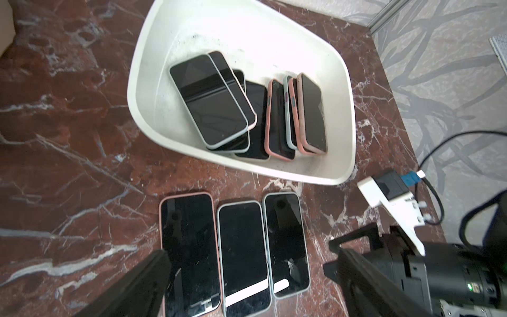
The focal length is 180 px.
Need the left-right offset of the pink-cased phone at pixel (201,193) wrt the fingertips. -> Left: 7.6 centimeters
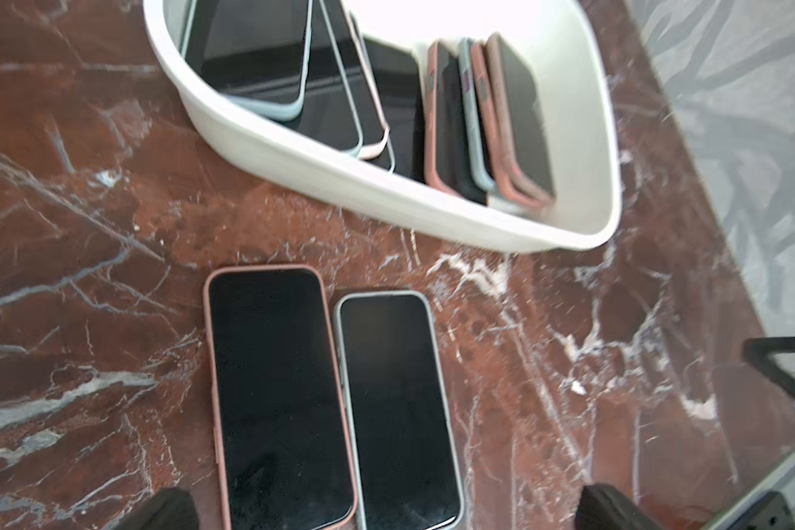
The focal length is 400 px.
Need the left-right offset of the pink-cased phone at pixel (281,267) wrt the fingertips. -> Left: 6.7 centimeters
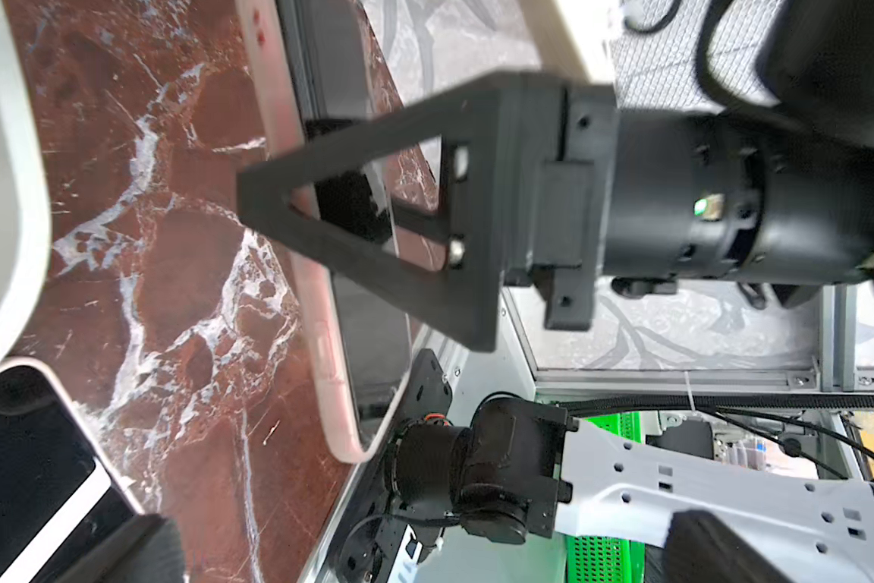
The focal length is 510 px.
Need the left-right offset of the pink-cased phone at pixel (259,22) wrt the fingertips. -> Left: 4.4 centimeters
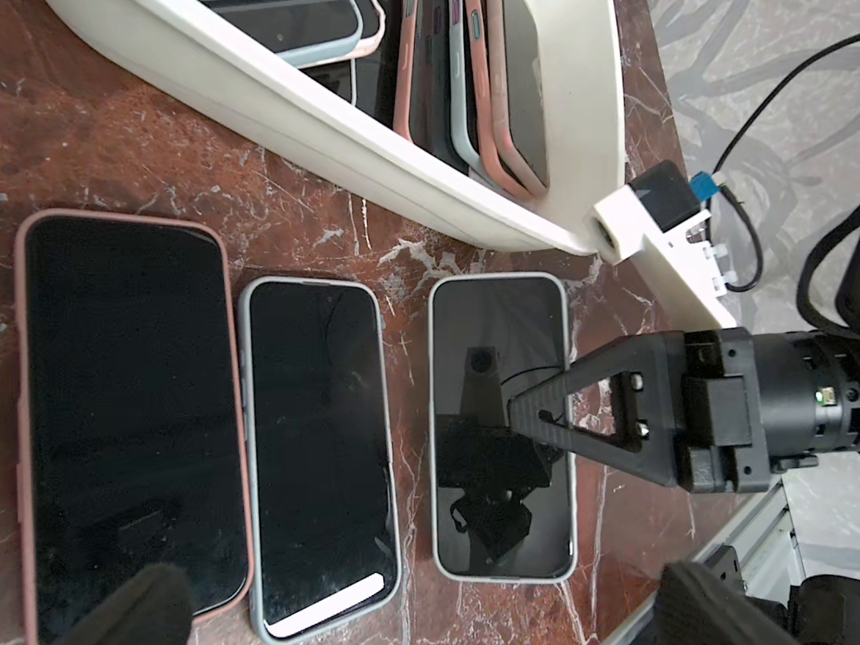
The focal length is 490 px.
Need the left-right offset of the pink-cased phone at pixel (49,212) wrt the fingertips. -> Left: 13.6 centimeters
